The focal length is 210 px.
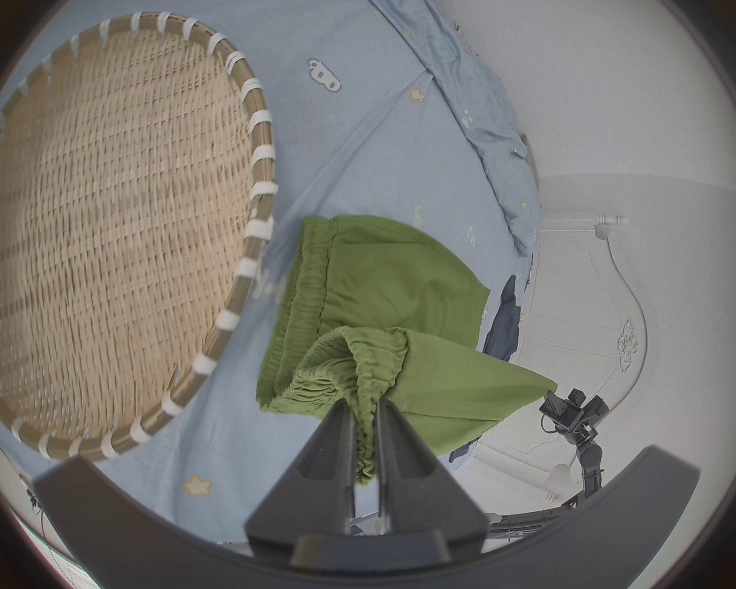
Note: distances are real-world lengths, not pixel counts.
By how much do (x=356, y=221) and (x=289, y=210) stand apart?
6.8cm

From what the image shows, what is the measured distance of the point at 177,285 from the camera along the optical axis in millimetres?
114

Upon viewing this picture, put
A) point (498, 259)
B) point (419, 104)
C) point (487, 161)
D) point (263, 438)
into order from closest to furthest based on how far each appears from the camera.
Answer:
1. point (263, 438)
2. point (419, 104)
3. point (487, 161)
4. point (498, 259)

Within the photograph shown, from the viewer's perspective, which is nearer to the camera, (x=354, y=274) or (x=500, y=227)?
(x=354, y=274)

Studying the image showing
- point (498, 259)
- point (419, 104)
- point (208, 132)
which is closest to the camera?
point (208, 132)

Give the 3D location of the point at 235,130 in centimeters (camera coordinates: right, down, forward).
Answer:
(-8.9, -11.0, 10.0)

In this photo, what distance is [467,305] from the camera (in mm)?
416

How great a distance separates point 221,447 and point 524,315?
1217mm

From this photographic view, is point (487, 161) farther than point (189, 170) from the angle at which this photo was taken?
Yes

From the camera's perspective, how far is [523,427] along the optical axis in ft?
2.256

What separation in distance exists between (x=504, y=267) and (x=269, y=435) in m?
0.741

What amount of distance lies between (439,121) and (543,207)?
1352 mm

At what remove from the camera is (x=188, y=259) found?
11.7 cm

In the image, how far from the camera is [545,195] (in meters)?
1.124

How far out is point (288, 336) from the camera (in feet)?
0.573

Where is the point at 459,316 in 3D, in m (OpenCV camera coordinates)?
(0.185, 0.045, 0.398)

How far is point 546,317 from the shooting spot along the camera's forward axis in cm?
82.5

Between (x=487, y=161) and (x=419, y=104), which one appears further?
(x=487, y=161)

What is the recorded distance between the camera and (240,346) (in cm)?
16.1

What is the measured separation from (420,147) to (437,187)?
7.2 cm

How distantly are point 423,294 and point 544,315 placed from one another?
3.166 feet

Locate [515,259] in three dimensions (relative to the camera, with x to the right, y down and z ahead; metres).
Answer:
(0.577, -0.134, 0.709)

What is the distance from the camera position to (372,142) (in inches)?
8.80
